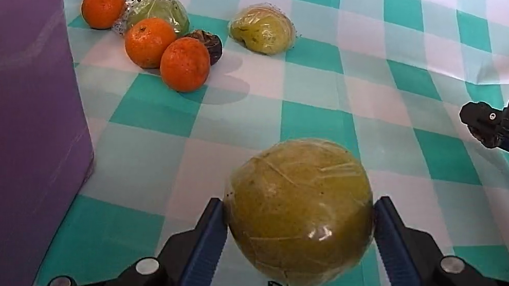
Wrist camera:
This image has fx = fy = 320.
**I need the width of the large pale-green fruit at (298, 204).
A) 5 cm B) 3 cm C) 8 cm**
A

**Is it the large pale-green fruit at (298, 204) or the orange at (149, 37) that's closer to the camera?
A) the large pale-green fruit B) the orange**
A

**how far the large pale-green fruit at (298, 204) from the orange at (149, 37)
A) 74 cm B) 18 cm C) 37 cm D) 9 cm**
B

